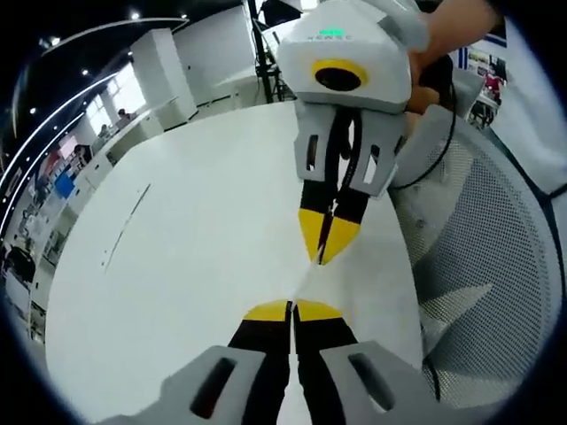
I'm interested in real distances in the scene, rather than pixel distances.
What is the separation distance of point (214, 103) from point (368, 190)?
511.7 cm

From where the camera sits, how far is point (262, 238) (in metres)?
0.265

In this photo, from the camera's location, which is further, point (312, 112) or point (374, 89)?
point (312, 112)

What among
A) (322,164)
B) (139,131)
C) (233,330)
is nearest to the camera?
(322,164)

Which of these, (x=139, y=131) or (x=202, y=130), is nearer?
(x=202, y=130)

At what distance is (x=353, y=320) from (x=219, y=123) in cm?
71.7

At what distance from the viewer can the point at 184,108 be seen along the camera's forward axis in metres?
3.241

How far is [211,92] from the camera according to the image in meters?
3.676

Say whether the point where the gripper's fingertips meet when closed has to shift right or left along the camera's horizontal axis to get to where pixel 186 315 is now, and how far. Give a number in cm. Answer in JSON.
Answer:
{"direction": "left", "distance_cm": 13.5}

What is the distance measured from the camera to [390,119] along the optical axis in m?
0.100

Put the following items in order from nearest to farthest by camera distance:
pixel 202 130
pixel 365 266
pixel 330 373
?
pixel 330 373 → pixel 365 266 → pixel 202 130

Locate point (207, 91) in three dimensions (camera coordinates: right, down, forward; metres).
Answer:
(-2.026, -3.063, 3.643)

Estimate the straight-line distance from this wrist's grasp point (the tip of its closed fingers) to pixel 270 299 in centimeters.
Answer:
9.8

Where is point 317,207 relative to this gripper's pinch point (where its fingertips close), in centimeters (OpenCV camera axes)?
(2.5, -5.5, 1.9)

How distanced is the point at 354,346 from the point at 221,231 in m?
0.265

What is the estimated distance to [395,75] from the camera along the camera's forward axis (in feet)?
0.210

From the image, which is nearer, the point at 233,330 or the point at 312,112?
the point at 312,112

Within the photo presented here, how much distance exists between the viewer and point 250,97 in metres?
1.951

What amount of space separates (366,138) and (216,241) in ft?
0.810

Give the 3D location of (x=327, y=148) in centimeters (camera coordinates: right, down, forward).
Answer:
(2.8, -4.8, 13.0)

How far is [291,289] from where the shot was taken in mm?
210

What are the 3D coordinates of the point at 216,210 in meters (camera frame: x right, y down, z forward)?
(-0.128, -0.007, 0.317)

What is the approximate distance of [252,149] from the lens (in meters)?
0.433

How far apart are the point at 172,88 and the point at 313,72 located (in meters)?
4.486

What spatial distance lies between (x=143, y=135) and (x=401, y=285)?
3.332 m

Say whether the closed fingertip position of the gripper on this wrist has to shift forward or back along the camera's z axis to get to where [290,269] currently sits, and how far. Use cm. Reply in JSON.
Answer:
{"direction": "forward", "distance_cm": 10.4}

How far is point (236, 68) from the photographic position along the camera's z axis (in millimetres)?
3253
